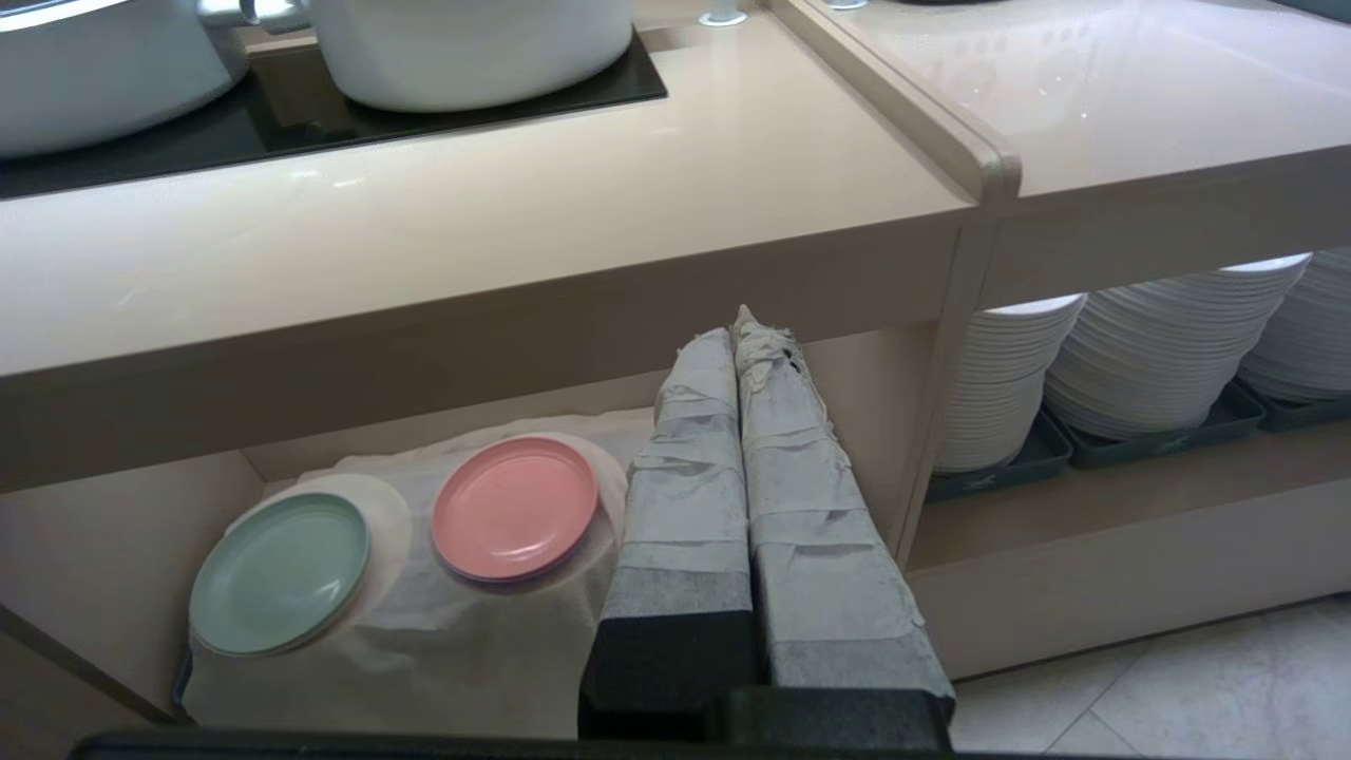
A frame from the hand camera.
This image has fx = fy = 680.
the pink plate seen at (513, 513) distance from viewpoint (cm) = 80
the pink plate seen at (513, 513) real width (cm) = 19
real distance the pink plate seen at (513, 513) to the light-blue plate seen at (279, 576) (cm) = 27
